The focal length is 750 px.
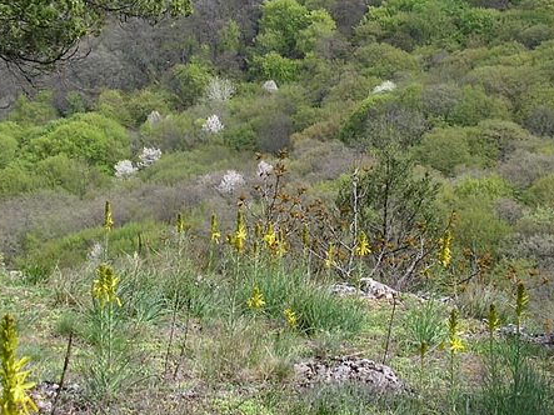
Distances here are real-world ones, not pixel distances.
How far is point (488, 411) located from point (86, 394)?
1.94 meters

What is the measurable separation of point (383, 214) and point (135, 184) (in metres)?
20.9

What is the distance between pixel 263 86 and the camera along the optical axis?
4064cm

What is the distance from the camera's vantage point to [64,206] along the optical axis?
2746 cm

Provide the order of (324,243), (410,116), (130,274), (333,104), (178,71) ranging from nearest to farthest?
1. (130,274)
2. (324,243)
3. (410,116)
4. (333,104)
5. (178,71)

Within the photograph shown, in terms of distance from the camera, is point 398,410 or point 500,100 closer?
point 398,410

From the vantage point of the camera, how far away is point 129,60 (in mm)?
43028

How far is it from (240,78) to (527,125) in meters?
18.3

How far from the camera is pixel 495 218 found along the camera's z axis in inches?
738

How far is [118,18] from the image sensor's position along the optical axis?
7.98 m

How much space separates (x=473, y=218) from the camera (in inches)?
720

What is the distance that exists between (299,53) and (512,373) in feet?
131

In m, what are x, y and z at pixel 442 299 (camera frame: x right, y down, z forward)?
(1.45, 0.81, 6.77)

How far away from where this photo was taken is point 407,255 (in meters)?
9.76

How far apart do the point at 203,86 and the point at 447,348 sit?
36.7 m

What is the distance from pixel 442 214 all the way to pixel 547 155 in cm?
940

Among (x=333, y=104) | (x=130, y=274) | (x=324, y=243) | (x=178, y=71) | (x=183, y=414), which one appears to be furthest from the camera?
(x=178, y=71)

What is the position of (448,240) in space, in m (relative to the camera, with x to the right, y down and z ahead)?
(1.02, 0.20, 4.61)

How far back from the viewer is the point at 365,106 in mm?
30600

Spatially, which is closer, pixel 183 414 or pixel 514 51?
pixel 183 414

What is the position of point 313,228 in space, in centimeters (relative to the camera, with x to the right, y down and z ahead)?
(49, 29, 1046)

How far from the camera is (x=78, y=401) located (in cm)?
349

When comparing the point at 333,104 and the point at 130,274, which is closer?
the point at 130,274
